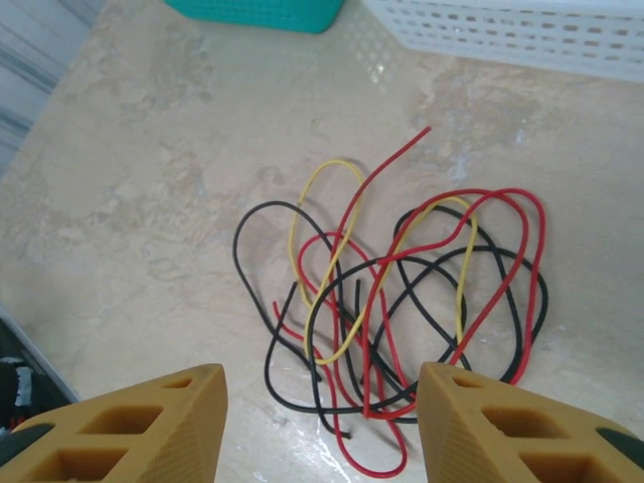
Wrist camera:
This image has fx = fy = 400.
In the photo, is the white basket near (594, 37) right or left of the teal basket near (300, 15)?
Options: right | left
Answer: right
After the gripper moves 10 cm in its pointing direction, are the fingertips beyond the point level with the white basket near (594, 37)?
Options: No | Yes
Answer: No
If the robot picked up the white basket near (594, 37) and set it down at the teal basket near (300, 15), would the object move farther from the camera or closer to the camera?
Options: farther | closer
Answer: farther
